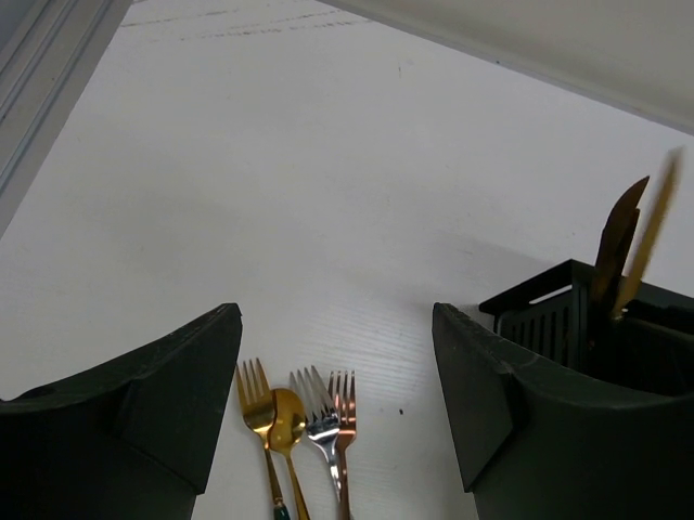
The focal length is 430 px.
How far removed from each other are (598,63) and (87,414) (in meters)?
0.67

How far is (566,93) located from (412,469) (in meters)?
0.50

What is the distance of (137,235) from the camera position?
35.5 centimetres

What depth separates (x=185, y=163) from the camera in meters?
0.39

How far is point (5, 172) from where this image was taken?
0.36 metres

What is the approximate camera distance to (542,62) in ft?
1.83

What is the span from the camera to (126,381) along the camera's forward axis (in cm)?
8.0

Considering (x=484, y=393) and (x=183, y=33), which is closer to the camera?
(x=484, y=393)

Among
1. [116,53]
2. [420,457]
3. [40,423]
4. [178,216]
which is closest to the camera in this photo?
[40,423]

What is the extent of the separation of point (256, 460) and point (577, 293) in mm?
260

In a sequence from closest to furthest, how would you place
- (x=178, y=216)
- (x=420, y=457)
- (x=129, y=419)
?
(x=129, y=419), (x=420, y=457), (x=178, y=216)

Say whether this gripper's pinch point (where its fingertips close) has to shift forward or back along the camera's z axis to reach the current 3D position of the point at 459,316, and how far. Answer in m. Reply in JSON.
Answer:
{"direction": "back", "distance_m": 0.025}

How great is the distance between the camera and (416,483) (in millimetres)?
339

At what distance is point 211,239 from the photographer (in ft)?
1.21

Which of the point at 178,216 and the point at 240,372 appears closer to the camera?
the point at 240,372

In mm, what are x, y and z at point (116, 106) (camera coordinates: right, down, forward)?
(-218, -149, 392)

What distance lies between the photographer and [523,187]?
47.4cm

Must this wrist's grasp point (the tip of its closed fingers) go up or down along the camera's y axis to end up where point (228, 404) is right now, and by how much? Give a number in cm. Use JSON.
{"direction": "down", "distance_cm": 9.0}

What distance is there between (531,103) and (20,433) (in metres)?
0.59

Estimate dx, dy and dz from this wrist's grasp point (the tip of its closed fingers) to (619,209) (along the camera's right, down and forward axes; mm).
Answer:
(165, -50, 98)

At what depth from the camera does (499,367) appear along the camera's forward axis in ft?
0.28

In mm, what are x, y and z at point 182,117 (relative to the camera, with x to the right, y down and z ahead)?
(-160, -143, 404)

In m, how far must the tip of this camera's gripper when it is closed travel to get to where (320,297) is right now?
0.23

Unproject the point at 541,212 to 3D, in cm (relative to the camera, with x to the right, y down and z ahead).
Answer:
(21.2, -5.9, 46.7)

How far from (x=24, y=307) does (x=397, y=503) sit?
323mm

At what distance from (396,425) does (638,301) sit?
20.3 centimetres

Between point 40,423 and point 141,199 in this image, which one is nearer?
point 40,423
